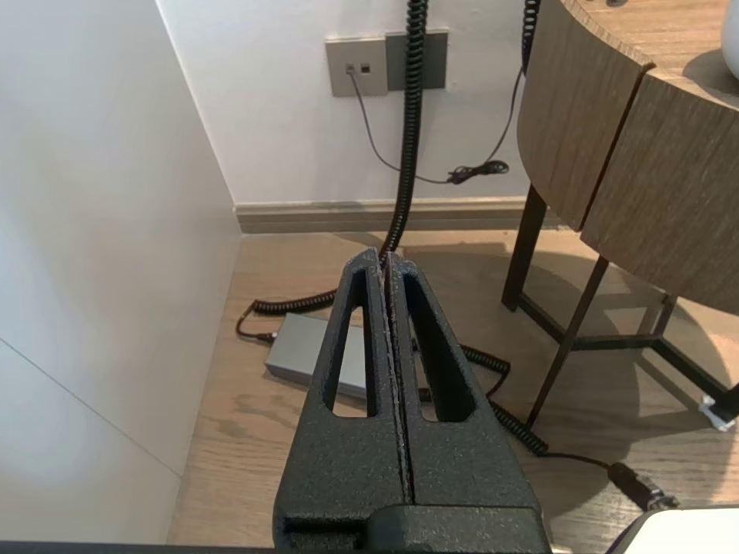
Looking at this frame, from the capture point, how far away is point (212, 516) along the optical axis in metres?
0.782

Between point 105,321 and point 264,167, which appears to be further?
point 264,167

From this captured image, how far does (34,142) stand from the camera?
47.6cm

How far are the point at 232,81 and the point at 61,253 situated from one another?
1.283ft

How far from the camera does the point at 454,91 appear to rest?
81.7 centimetres

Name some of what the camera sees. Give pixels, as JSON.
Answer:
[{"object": "grey adapter", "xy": [302, 347]}]

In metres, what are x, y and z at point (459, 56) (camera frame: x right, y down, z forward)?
(0.134, -0.332, 0.770)

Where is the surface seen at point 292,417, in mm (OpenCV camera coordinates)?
(-136, 244, 865)

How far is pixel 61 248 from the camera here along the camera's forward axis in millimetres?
524

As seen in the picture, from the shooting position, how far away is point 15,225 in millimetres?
460

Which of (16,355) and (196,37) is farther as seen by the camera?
(196,37)

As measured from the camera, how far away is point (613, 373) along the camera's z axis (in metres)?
0.891

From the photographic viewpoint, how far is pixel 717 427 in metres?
0.819

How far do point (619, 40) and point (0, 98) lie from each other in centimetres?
50.5

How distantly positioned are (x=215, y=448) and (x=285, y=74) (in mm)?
622

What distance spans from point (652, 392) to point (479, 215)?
1.473 feet

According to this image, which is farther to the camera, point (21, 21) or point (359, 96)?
point (359, 96)

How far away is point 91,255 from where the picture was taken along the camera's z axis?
0.575m
